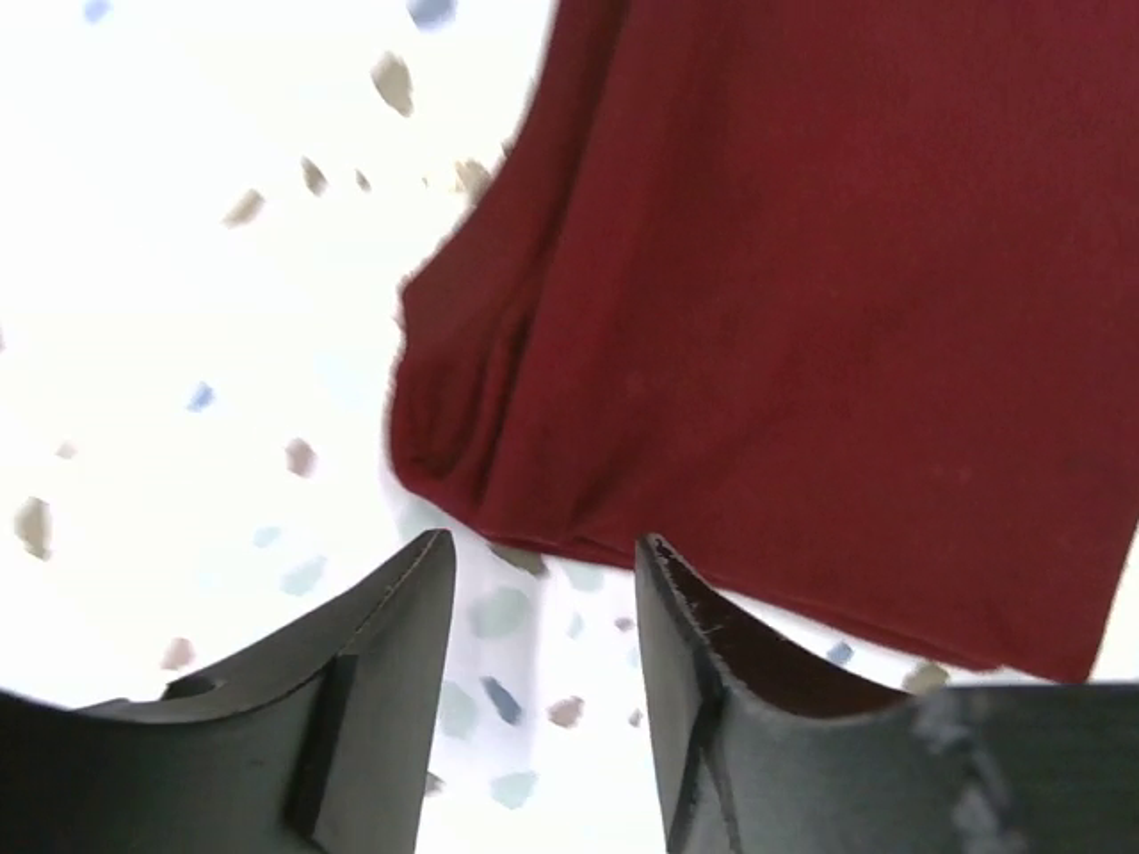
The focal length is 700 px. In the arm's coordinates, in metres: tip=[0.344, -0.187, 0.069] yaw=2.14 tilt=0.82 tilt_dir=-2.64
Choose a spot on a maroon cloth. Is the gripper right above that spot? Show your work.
Maroon cloth: at (785, 298)
Where the gripper would land: (537, 518)
Gap right in the image ≈ 0.068 m
Gap up in the image ≈ 0.061 m
Image right, in the arm's axes = (cos(yaw), sin(yaw)) = (cos(2.14), sin(2.14)) = (-0.539, 0.842)
Image up, in the arm's axes = (-sin(yaw), cos(yaw)) = (-0.842, -0.539)
Move = gap right * image right + gap up * image up = 0.068 * (-0.539, 0.842) + 0.061 * (-0.842, -0.539) = (-0.088, 0.024) m
Goal = tip + move = (0.344, -0.187) + (-0.088, 0.024) = (0.256, -0.163) m
Length of the move = sqrt((-0.088)^2 + 0.024^2) = 0.091 m
Lined up (within 0.02 m)? 0.091 >= 0.02, so no
